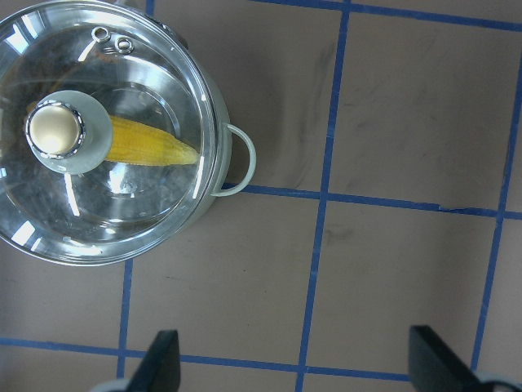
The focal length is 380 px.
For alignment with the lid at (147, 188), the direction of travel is left.
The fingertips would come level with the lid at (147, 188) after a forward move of 28 centimeters.
